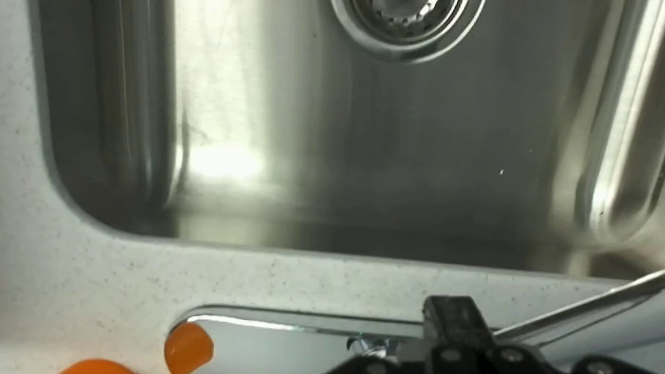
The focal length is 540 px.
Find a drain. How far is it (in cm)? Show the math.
Position in the image: (406, 30)
Endpoints: (346, 31), (468, 31)
Size in the image = 468 - 346 = 122 px
True size ~ 9.2 cm
Distance = focal length * true size / size in the image = 540 * 9.2 / 122 = 40.7 cm
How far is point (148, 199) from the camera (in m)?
0.398
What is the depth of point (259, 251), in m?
0.296
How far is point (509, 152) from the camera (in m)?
0.434
